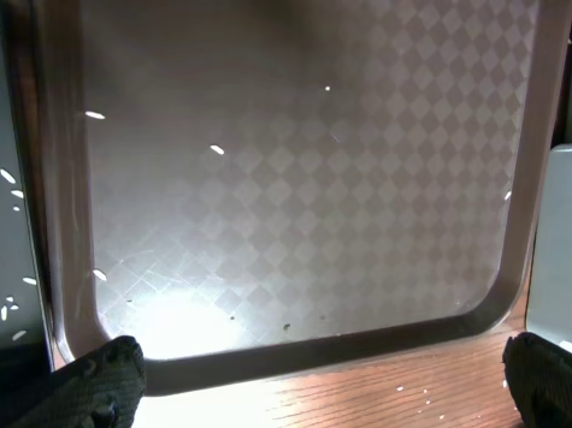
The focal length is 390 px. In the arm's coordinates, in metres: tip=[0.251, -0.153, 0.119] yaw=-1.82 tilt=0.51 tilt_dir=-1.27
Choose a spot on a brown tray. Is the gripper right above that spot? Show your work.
Brown tray: at (312, 250)
Where the gripper would land: (218, 236)
Error right in the picture ~ 0.054 m
Error up in the picture ~ -0.013 m
Picture right, in the arm's axes = (cos(yaw), sin(yaw)) = (cos(-1.82), sin(-1.82)) = (-0.247, -0.969)
Picture up, in the arm's axes = (-sin(yaw), cos(yaw)) = (0.969, -0.247)
Move = error right * picture right + error up * picture up = 0.054 * (-0.247, -0.969) + (-0.013) * (0.969, -0.247) = (-0.026, -0.049) m
Target = tip + move = (0.251, -0.153) + (-0.026, -0.049) = (0.225, -0.202) m
Length of the move = sqrt((-0.026)**2 + (-0.049)**2) = 0.055 m
Lined up (within 0.02 m)? 0.055 >= 0.02, so no
